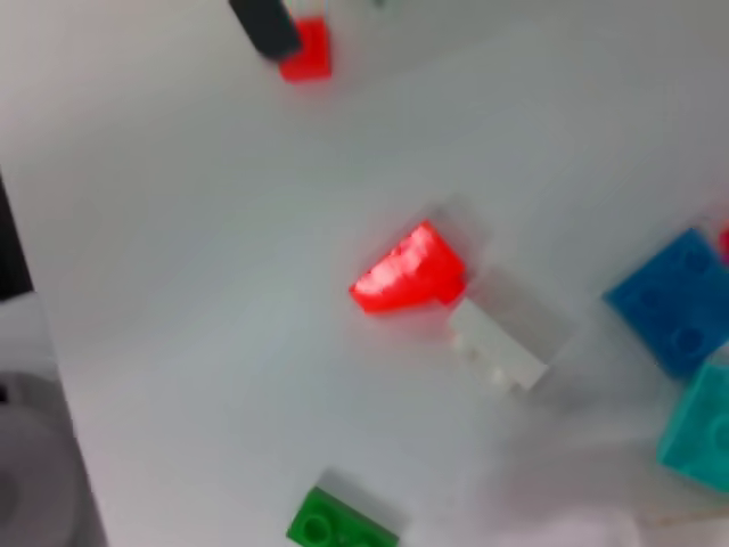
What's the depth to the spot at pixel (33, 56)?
24.3 cm
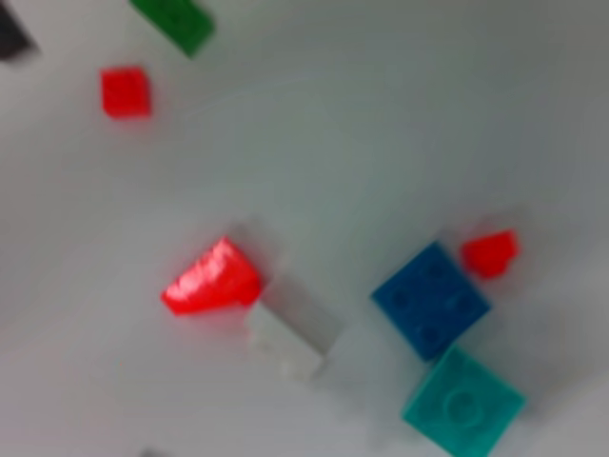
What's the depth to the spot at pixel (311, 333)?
22.0 cm
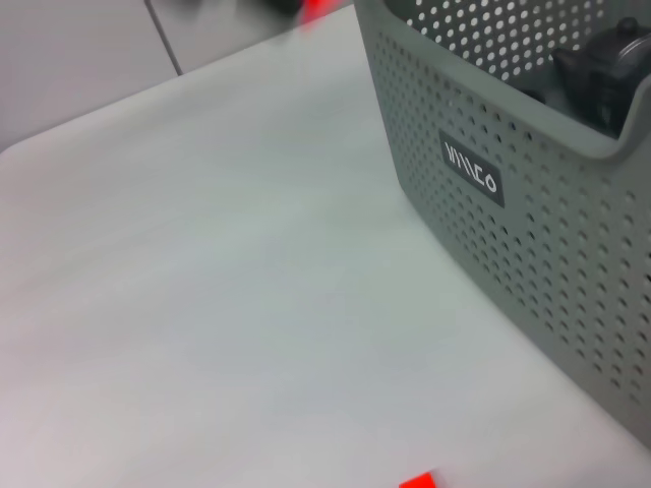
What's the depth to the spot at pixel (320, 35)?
73.9 cm
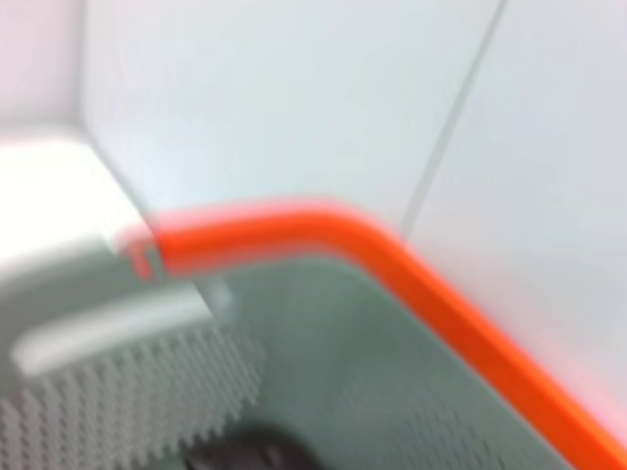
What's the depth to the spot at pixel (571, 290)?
30.8 cm
